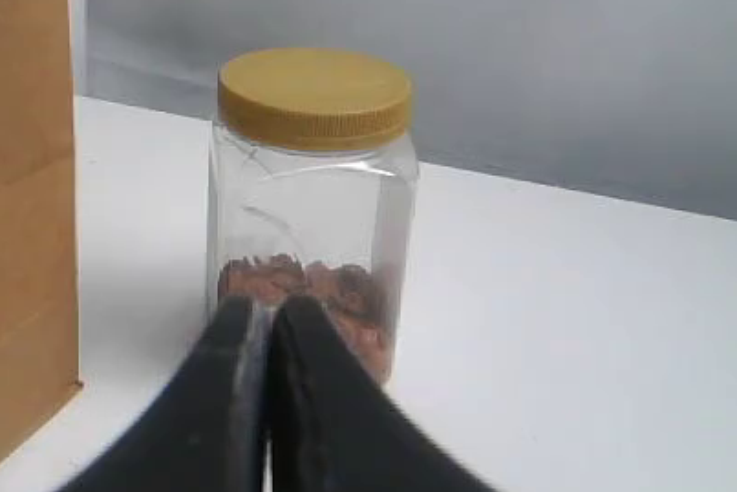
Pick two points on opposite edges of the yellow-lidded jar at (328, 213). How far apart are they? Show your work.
Physical span ~ 9.7 cm
Opposite edges: (209, 200), (410, 223)
Span in pixels = sqrt((410 - 209)**2 + (223 - 200)**2) = 202 px
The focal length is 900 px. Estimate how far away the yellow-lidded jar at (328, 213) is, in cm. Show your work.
Depth = focal length * physical span / span in pixels = 900 * 9.7 / 202 = 43.2 cm
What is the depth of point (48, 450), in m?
0.419
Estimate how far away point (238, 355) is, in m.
0.102
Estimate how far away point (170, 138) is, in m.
0.748
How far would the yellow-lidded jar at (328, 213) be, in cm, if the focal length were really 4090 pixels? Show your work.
Depth = focal length * physical span / span in pixels = 4090 * 9.7 / 202 = 196.4 cm
